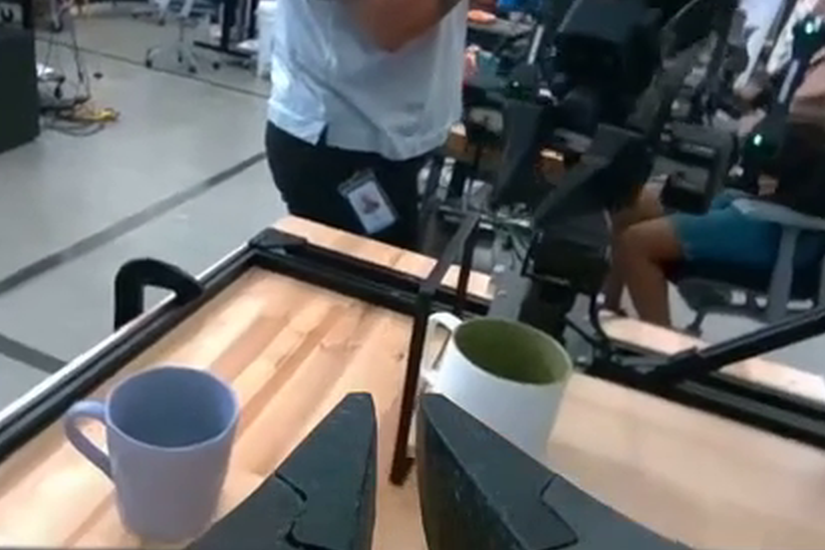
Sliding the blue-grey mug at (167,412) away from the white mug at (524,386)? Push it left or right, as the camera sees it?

Left.

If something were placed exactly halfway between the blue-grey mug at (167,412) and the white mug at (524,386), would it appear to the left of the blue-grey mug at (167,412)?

No.

